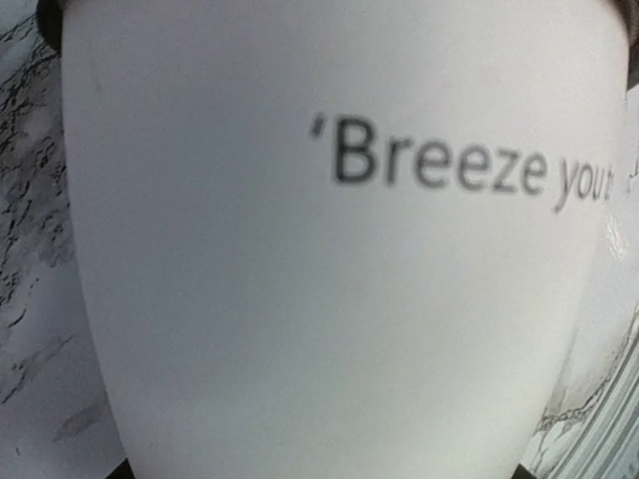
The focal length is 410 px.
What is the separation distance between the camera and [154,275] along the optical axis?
0.148 feet

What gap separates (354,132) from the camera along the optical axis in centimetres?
3.9

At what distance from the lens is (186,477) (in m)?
0.053

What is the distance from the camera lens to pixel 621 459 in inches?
7.45

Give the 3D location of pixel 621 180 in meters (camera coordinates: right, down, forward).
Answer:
(0.153, -0.029, 0.166)

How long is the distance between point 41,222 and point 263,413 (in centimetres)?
8.6

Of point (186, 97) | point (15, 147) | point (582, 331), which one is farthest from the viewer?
point (582, 331)

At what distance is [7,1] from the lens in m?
0.083

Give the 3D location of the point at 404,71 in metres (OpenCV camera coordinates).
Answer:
(0.008, -0.016, 0.037)

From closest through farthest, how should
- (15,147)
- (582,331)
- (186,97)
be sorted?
(186,97) < (15,147) < (582,331)

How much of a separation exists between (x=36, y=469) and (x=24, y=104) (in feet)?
0.358

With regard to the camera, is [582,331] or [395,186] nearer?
[395,186]

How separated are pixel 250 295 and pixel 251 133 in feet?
0.055

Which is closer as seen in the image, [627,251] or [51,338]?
[51,338]

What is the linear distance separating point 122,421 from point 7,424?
0.237 ft

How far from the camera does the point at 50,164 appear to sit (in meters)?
0.092

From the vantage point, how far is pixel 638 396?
189 millimetres

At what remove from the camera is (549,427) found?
15.5cm

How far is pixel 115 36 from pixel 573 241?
64 mm

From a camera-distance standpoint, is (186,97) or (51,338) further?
(51,338)

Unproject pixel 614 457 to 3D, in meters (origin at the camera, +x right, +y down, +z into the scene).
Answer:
(0.185, 0.138, 0.185)

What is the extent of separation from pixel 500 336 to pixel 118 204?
0.162 feet

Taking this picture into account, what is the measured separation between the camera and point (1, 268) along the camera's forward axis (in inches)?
3.49
